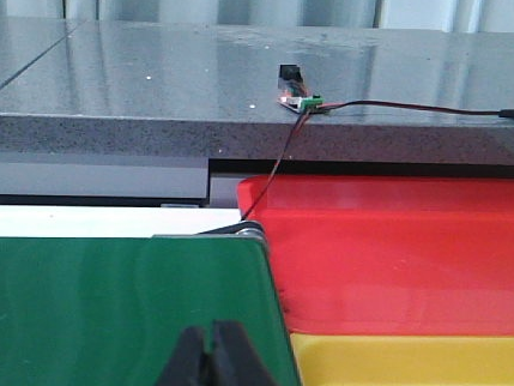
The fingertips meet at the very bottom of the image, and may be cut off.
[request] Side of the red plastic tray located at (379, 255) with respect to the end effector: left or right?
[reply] right
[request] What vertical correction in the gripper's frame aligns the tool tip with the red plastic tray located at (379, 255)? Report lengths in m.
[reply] 0.151 m down
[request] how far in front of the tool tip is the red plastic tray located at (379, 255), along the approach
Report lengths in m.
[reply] 0.377 m
